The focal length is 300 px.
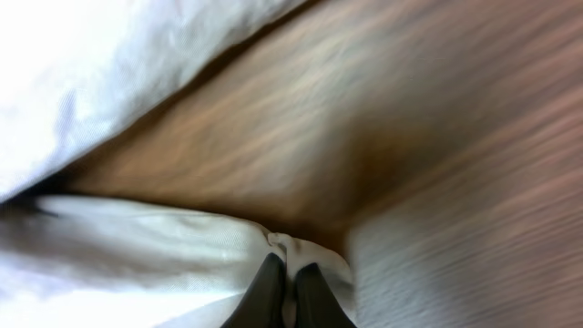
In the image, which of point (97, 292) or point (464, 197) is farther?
point (97, 292)

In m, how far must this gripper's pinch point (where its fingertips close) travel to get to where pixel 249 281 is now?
0.047

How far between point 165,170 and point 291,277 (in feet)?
0.269

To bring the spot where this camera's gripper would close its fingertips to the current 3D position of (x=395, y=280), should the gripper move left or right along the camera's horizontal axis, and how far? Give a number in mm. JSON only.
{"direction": "right", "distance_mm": 44}

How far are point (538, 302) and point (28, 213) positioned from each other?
0.242 meters

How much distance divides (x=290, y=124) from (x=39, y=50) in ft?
0.425

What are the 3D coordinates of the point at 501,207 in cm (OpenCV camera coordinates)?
(7.9, 1.6, 10.8)

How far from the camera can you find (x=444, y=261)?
0.380 ft

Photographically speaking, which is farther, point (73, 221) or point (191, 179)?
point (73, 221)

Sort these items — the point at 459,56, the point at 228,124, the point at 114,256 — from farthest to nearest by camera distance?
the point at 114,256
the point at 228,124
the point at 459,56

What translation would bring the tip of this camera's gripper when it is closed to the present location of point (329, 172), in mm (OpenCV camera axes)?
(17, -31, 25)

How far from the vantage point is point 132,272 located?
0.147m

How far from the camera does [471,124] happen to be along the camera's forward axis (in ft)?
0.348

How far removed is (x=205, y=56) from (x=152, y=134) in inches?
1.71

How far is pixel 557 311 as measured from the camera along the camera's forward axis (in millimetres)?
109

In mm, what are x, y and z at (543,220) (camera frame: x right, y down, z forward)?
(92, 21, 106)

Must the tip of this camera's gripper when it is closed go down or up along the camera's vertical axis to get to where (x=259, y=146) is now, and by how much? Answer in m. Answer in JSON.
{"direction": "up", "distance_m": 0.042}

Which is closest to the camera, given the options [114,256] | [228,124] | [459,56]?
[459,56]

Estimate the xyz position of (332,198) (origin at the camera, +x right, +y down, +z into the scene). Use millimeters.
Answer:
(18, 15, 122)

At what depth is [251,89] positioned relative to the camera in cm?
12.2

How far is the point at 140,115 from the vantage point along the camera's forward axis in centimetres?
13.9

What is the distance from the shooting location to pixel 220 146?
12.9 cm

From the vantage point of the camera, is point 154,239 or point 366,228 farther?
point 154,239

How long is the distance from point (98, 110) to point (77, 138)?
0.020 m

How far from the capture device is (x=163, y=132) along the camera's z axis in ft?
0.440

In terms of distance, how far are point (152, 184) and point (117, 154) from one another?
24 mm

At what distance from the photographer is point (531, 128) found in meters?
0.102
